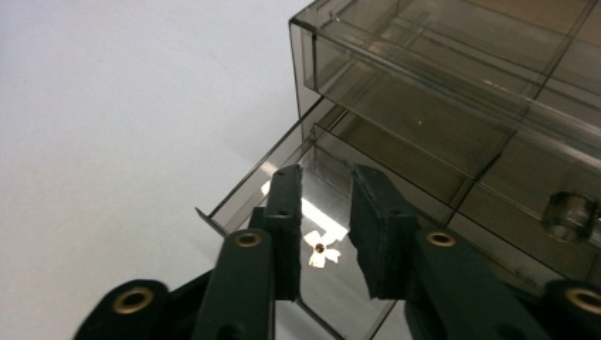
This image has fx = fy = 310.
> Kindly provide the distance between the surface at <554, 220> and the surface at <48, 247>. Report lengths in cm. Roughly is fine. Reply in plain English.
The segment joining the surface at <554, 220> and the surface at <48, 247> has a length of 24 cm.
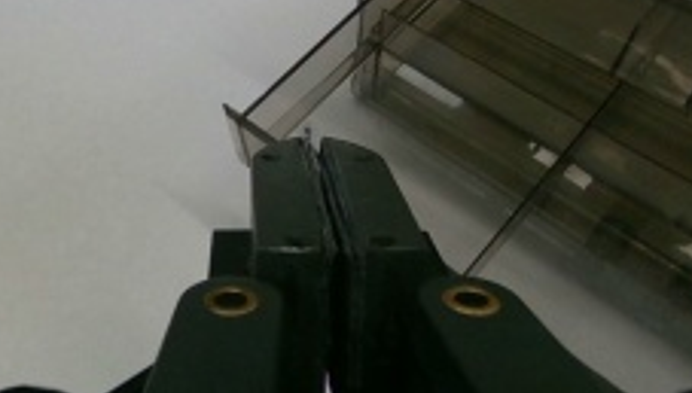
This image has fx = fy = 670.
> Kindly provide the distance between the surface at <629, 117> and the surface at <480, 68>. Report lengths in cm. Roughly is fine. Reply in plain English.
The segment joining the surface at <629, 117> and the surface at <480, 68> has a length of 4 cm.
